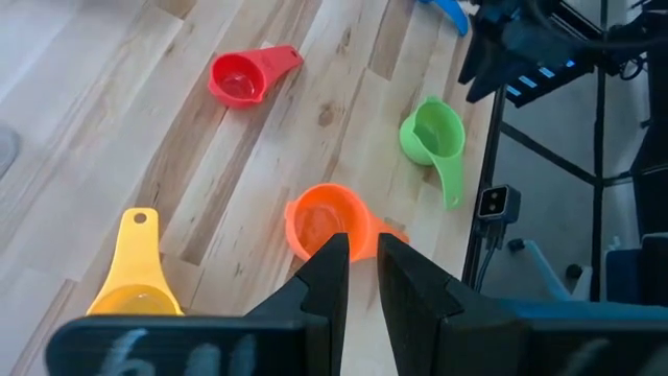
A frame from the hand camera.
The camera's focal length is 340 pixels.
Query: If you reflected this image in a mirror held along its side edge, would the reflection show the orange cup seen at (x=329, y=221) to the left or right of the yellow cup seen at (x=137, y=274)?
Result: Left
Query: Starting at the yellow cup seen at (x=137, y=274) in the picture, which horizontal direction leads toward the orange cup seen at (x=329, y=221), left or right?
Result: Right
